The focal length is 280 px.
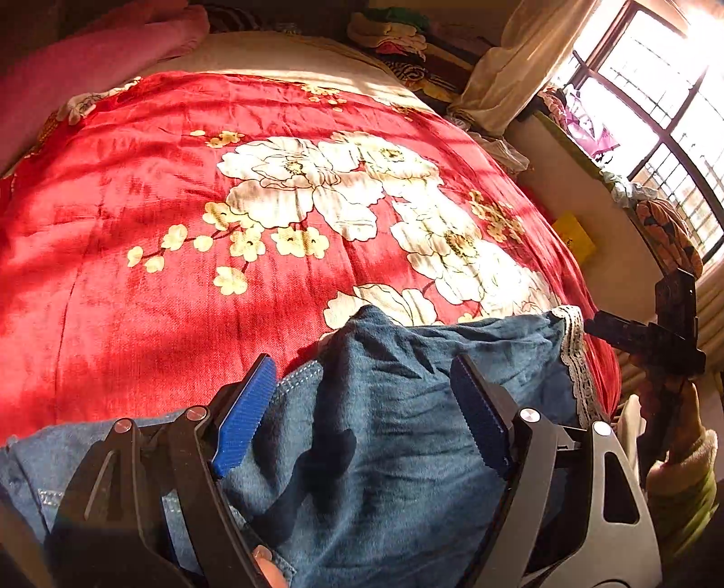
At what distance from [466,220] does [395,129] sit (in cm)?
22.1

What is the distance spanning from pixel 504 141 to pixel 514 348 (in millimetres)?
1627

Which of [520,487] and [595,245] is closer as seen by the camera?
[520,487]

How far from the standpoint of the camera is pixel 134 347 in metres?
0.119

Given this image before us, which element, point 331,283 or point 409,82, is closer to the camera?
point 331,283

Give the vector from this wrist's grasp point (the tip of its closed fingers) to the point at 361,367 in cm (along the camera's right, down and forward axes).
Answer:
(0.0, 0.7, 1.6)

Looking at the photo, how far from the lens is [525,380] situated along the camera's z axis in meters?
0.195

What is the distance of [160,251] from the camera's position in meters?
0.154

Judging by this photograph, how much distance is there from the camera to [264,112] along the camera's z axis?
307mm

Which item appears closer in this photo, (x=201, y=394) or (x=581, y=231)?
(x=201, y=394)

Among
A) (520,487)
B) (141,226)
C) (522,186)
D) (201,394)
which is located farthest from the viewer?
(522,186)

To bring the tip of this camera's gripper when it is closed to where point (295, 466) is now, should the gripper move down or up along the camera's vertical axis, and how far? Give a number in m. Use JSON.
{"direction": "down", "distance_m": 0.050}

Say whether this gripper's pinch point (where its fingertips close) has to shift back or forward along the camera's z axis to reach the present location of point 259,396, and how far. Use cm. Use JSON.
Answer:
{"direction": "back", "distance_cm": 3.4}

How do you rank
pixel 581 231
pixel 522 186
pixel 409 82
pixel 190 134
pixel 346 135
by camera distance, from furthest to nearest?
pixel 522 186
pixel 409 82
pixel 581 231
pixel 346 135
pixel 190 134

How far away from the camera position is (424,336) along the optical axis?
172 millimetres

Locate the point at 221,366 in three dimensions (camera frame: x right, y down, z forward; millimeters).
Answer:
(-78, 43, 137)

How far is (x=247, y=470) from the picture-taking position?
0.334 feet

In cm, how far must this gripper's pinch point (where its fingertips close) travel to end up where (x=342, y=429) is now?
3.6

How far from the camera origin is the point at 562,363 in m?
0.228

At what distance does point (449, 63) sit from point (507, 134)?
2.056 feet

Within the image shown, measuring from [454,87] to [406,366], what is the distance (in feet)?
5.927

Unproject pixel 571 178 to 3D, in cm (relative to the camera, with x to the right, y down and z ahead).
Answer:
(124.2, -65.0, 120.4)

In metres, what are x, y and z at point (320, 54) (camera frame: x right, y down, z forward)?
(-0.147, -0.850, 0.741)

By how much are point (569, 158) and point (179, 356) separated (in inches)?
75.21

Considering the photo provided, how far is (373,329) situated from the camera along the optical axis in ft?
0.518

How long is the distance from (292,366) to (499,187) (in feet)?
1.538

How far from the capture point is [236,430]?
7.4cm
